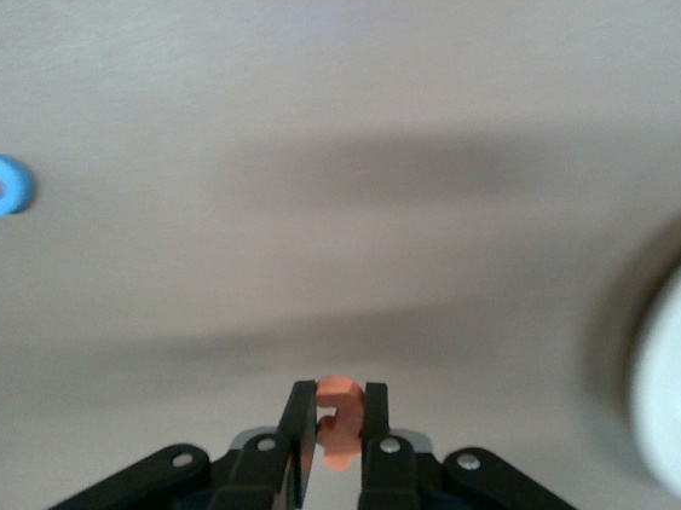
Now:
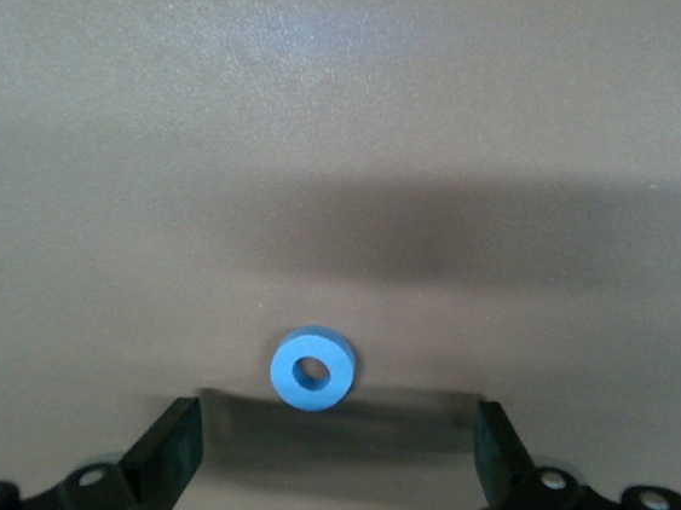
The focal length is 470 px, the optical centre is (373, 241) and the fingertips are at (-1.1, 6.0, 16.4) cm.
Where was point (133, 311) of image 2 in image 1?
out of view
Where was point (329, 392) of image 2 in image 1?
[1, 201]
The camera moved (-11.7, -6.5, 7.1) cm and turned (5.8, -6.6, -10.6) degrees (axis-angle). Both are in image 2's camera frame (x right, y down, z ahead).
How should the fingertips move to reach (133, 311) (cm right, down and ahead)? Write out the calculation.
Same point in image 1: out of view, so can't triangulate
Depth by eye ≈ 14.6 cm
Right of the camera = (x - centre x) × depth / focal length = (133 - 373) × 14.6 / 470 = -7.5 cm
Down from the camera = (y - centre y) × depth / focal length = (311 - 241) × 14.6 / 470 = 2.2 cm
Offset = (right, down, depth) - fingertips = (-7.5, 2.2, 14.6) - (-1.1, 6.0, 16.4) = (-6.4, -3.8, -1.8) cm
Between the fingers? no
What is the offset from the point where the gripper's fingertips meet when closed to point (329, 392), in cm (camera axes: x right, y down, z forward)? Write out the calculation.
Same point in image 1: (1, 201)
Lens distortion: small
Corrected for the turn = (1, 201) rotated by (-5.8, 6.6, 10.6) degrees = (93, 193)
Shift in x = 93 - 329 = -236 px
Pixels from centre = 93 - 373 = -280 px
Depth = (focal length × move right - pixels from centre × move ahead) / shift = (470 × (-11.7) - (-280) × 7.1) / (-236) = (-5499 - (-1988)) / (-236) = -3511 / (-236) = 14.9 cm
Right of the camera = (x - centre x) × depth / focal length = (329 - 373) × 14.9 / 470 = -1.4 cm
Down from the camera = (y - centre y) × depth / focal length = (392 - 241) × 14.9 / 470 = 4.8 cm
Offset = (right, down, depth) - fingertips = (-1.4, 4.8, 14.9) - (-1.1, 6.0, 16.4) = (-0.3, -1.2, -1.5) cm
Between the fingers? maybe
